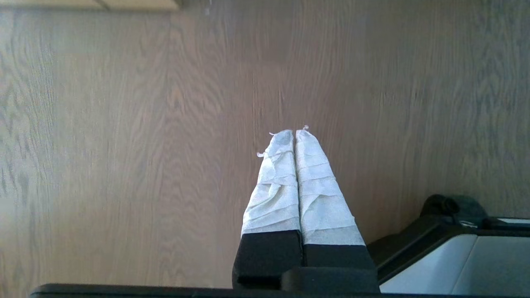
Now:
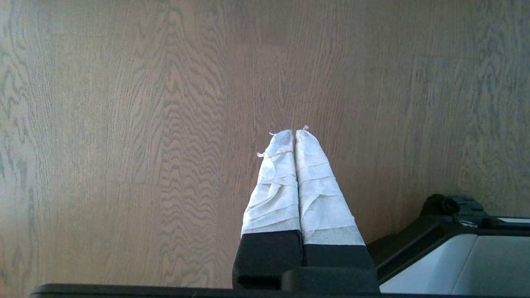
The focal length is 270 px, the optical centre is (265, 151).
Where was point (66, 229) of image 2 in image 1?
[66, 244]
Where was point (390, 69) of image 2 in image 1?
[390, 88]
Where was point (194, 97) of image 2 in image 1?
[195, 114]
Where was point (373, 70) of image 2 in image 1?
[372, 89]
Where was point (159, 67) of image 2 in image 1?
[160, 84]
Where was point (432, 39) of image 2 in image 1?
[431, 58]
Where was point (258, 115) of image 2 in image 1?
[258, 132]
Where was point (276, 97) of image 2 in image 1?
[276, 115]
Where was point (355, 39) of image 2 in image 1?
[355, 58]
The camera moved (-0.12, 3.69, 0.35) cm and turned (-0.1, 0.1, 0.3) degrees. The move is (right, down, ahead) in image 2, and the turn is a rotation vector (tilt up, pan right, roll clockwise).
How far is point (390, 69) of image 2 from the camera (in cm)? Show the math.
In image 1: (390, 88)
Lens distortion: small
Without the rotation = (390, 88) rotated by (0.1, -0.1, -0.3) degrees = (389, 87)
Disparity in y = 87 - 69 = 18 px
Pixels from centre = 87 - 151 = -64 px
Depth = (focal length · move down - pixels from centre · move ahead) / disparity = (270 · 3.69 - (-64) · 0.35) / 18 = (996.3 - (-22.4)) / 18 = 1018.7 / 18 = 56.6 cm
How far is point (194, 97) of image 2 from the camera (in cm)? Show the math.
In image 1: (195, 114)
Lens distortion: small
Without the rotation = (195, 114) rotated by (0.1, -0.1, -0.3) degrees = (194, 114)
Disparity in y = 114 - 97 = 17 px
Pixels from centre = 114 - 151 = -37 px
Depth = (focal length · move down - pixels from centre · move ahead) / disparity = (270 · 3.69 - (-37) · 0.35) / 17 = (996.3 - (-12.95)) / 17 = 1009.25 / 17 = 59.4 cm
